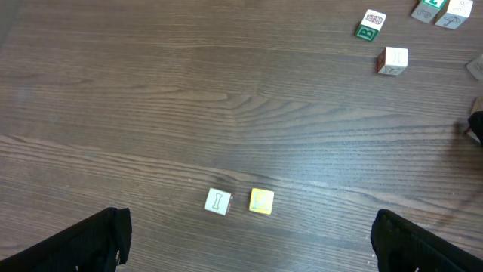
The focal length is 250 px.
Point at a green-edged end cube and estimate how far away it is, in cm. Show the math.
Pixel: (366, 33)
Endpoints: (356, 29), (375, 36)
Apparent size = √((375 − 356)² + (36 − 29)²) = 20 px
Actual size ≈ 3.0 cm
Depth = focal length × actual size / apparent size = 250 × 3.0 / 20 = 37.5 cm
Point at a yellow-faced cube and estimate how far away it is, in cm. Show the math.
Pixel: (262, 196)
Endpoints: (259, 213), (263, 189)
Apparent size = √((263 − 259)² + (213 − 189)²) = 24 px
Actual size ≈ 3.0 cm
Depth = focal length × actual size / apparent size = 250 × 3.0 / 24 = 31.2 cm
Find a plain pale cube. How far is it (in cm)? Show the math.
Pixel: (393, 57)
Endpoints: (391, 74), (394, 48)
Apparent size = √((394 − 391)² + (74 − 48)²) = 26 px
Actual size ≈ 3.8 cm
Depth = focal length × actual size / apparent size = 250 × 3.8 / 26 = 36.5 cm
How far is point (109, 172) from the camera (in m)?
0.390
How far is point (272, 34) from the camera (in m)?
0.421
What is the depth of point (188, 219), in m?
0.359
